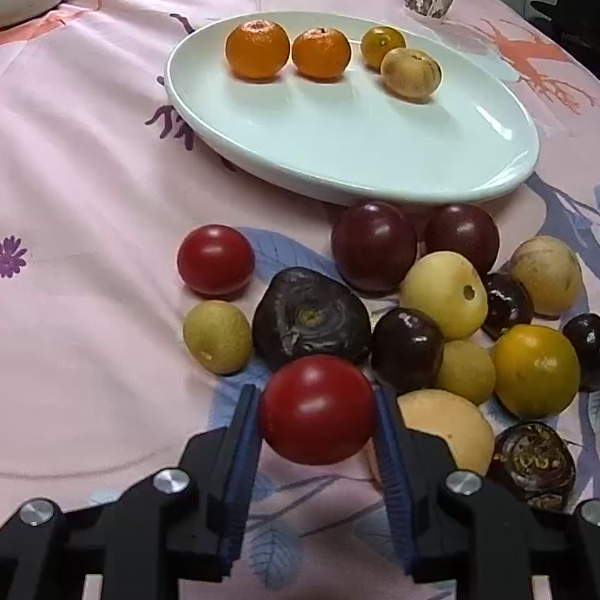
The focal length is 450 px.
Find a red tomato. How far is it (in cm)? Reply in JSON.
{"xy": [316, 409], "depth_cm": 10.7}
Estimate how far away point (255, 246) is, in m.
0.220
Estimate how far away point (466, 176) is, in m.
0.274
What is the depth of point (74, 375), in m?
0.161
